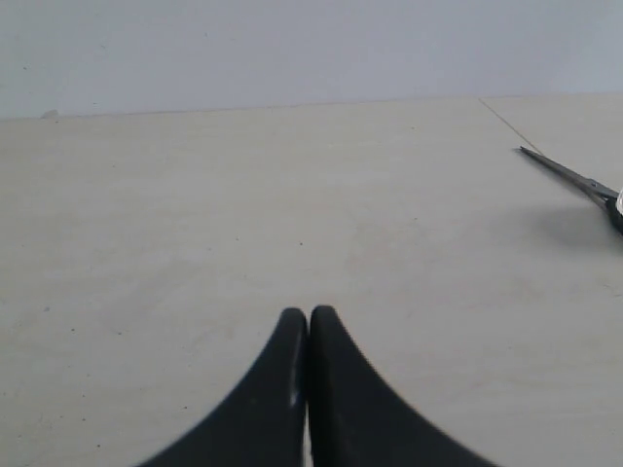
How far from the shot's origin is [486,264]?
410 millimetres

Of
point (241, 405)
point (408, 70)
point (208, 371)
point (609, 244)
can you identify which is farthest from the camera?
point (408, 70)

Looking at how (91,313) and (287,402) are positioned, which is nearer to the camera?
(287,402)

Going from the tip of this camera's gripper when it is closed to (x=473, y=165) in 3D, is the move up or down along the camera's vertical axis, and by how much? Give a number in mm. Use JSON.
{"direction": "up", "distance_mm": 88}

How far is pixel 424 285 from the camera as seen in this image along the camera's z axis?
38.6 cm

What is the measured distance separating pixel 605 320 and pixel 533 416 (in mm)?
115

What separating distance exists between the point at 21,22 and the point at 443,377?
0.60 metres

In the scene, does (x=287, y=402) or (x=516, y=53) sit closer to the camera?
(x=287, y=402)

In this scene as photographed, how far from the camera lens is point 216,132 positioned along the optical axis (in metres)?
0.62

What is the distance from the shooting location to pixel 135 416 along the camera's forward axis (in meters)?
0.29

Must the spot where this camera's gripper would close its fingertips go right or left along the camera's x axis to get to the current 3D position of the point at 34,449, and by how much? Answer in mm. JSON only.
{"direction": "left", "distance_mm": 154}

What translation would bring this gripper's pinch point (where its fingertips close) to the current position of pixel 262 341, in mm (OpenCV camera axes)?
(-33, 57, 217)

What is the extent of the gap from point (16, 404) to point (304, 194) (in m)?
0.30

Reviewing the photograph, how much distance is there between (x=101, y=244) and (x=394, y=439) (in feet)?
1.34

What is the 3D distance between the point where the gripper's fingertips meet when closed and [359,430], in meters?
0.05

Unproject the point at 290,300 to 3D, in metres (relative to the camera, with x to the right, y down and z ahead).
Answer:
(-0.015, 0.066, 0.371)

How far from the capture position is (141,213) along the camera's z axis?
0.47 metres

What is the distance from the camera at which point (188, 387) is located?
30.6 centimetres

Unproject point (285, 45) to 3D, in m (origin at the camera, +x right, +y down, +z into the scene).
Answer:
(-0.032, -0.224, 0.635)

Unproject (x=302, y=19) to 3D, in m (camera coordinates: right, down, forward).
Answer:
(-0.010, -0.250, 0.619)

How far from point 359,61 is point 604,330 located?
45.4 centimetres

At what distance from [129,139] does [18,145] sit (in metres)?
0.13

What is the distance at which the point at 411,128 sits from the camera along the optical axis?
25.07 inches

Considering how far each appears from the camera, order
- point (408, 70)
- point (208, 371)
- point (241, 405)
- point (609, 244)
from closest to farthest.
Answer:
point (241, 405), point (208, 371), point (609, 244), point (408, 70)

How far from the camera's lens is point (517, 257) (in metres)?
0.42

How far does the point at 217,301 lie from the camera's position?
1.210ft

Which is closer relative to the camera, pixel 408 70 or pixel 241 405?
pixel 241 405
